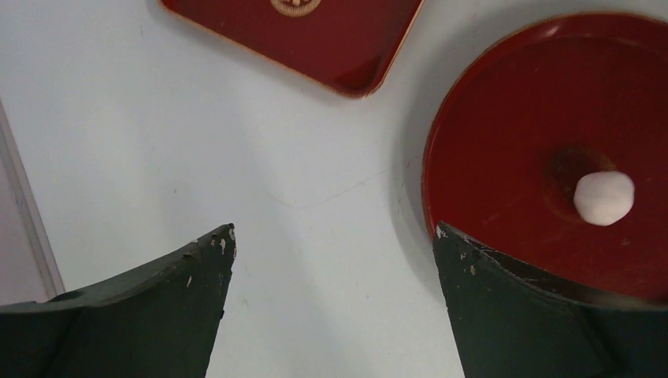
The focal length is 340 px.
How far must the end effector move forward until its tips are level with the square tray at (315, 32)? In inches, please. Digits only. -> 9.9
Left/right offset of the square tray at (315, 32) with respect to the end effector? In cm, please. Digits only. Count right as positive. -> -1.9
